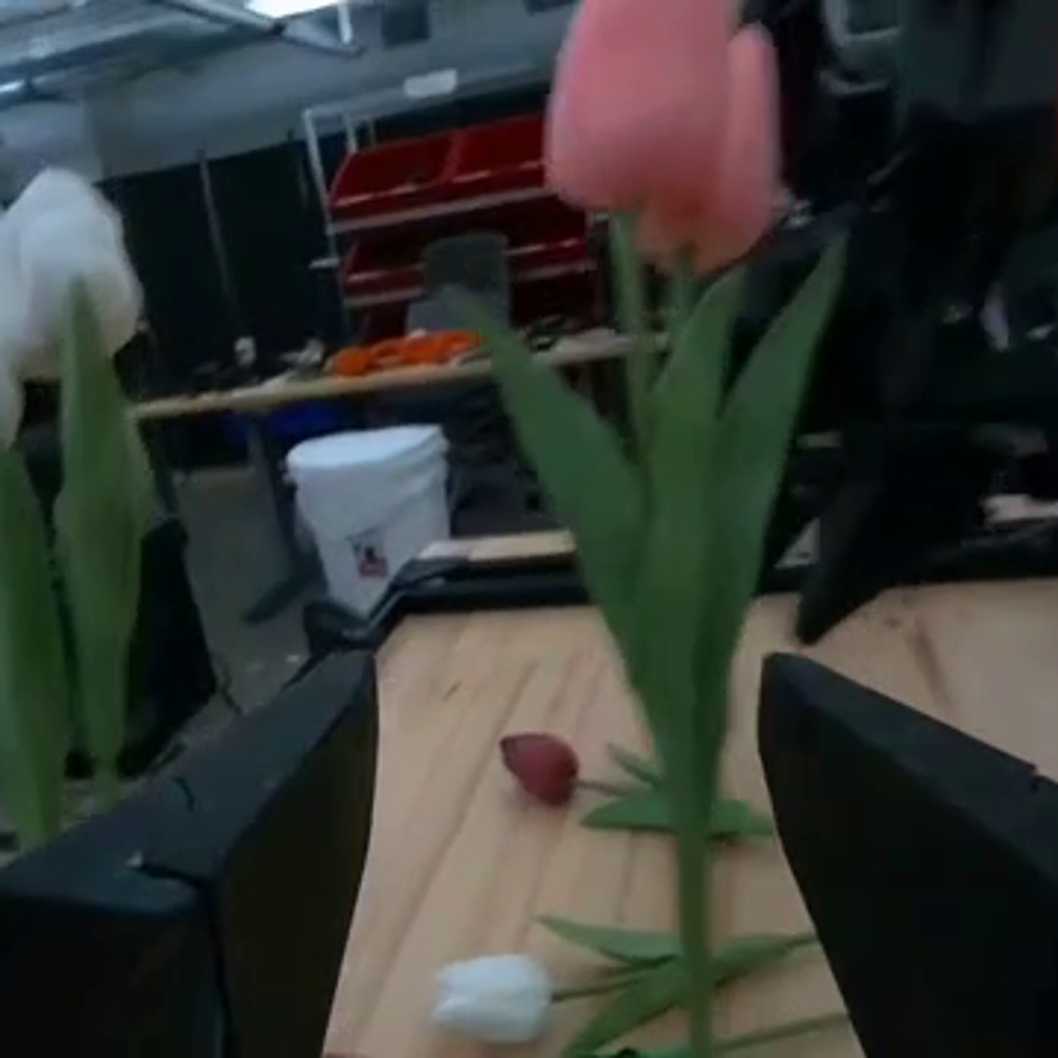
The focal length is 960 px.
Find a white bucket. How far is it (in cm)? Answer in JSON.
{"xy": [368, 504], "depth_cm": 259.4}
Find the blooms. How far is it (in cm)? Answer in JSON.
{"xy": [656, 119], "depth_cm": 16.6}
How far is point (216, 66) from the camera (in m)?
4.904
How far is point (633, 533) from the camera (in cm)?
17.9
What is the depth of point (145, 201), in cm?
436.5
